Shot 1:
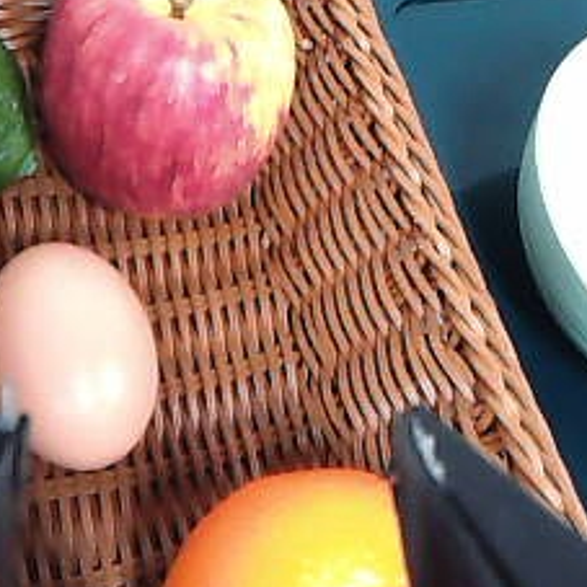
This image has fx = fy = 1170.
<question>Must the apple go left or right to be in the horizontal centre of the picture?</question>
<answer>right</answer>
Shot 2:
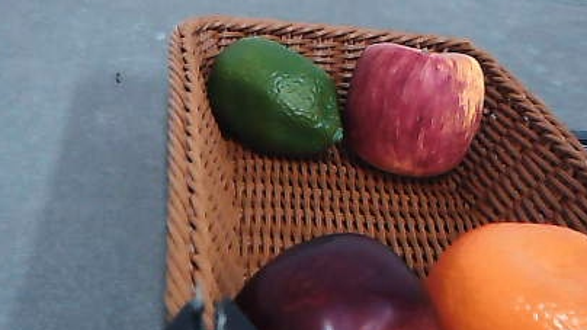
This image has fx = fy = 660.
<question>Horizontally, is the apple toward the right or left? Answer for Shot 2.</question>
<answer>right</answer>
